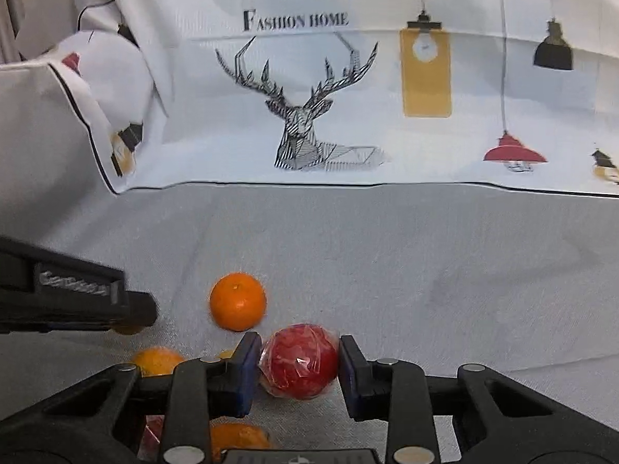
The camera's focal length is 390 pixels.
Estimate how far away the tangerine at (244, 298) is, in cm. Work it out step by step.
Actual size ≈ 3.8 cm
Edges: (212, 315), (263, 289)
Size in pixels = √((263 − 212)² + (315 − 289)²) = 57 px
Depth = focal length × actual size ÷ size in pixels = 390 × 3.8 ÷ 57 = 26.0 cm
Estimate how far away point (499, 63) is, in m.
0.386
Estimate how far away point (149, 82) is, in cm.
44.0
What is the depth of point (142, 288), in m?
0.286
